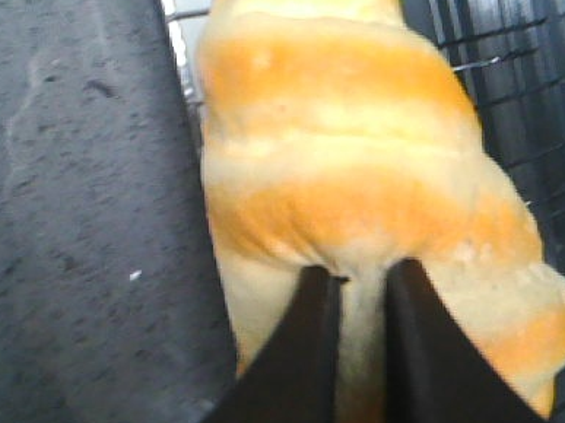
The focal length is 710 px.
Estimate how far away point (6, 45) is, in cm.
22.9
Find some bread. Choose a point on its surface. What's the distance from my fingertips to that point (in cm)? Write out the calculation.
Where the fingertips would meet: at (373, 318), depth ≈ 11.7 cm
Bread: at (342, 155), depth ≈ 11.5 cm
Forward = object depth − fingertip depth = 11.5 − 11.7 = -0.2 cm
Right of the fingertips ≈ -0.5 cm
Down from the fingertips ≈ -2.7 cm
Straight-line distance = √(forward² + right² + down²) = √((-0.2)² + (-0.5)² + (-2.7)²) = 2.8 cm
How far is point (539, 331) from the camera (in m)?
0.128
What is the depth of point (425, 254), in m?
0.117
